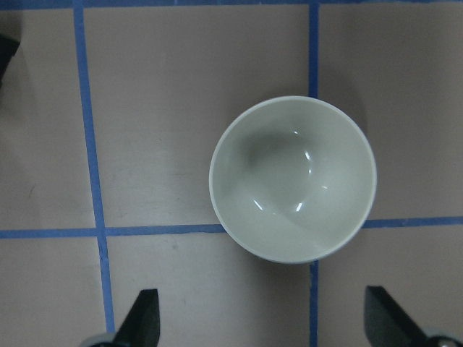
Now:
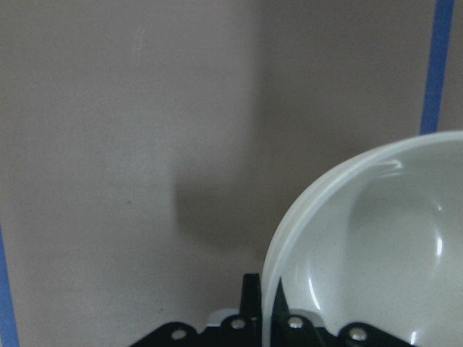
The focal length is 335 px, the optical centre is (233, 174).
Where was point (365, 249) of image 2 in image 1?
[285, 162]
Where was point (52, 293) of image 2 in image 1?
[121, 189]
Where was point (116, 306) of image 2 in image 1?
[154, 197]
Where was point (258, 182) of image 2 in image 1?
[226, 127]
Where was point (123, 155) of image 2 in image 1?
[157, 115]
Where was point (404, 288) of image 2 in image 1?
[307, 183]
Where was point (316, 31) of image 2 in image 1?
[251, 49]
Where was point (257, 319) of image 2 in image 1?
on the gripper
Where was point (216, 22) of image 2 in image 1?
[201, 47]
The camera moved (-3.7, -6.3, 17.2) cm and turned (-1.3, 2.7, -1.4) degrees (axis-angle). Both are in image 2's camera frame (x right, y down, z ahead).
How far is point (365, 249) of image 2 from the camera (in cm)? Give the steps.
Match in image 1: (285, 162)
Lens distortion: small
Without the rotation = (285, 162) rotated by (1.3, -2.7, 1.4) degrees = (269, 156)
Disparity in x = 269 - 365 = -96 px
Pixels from centre = 269 - 233 = 36 px
Depth = (focal length · move right - pixels from centre · move ahead) / disparity = (335 · (-3.7) - 36 · 17.2) / (-96) = (-1239.5 - 619.2) / (-96) = -1858.7 / (-96) = 19.4 cm
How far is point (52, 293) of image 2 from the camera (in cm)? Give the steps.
Match in image 1: (121, 189)
Lens distortion: small
Without the rotation = (121, 189) rotated by (1.3, -2.7, 1.4) degrees = (103, 179)
Disparity in y = 179 - 293 = -114 px
Pixels from centre = 179 - 174 = 5 px
Depth = (focal length · move down - pixels from centre · move ahead) / disparity = (335 · (-6.3) - 5 · 17.2) / (-114) = (-2110.5 - 86) / (-114) = -2196.5 / (-114) = 19.3 cm
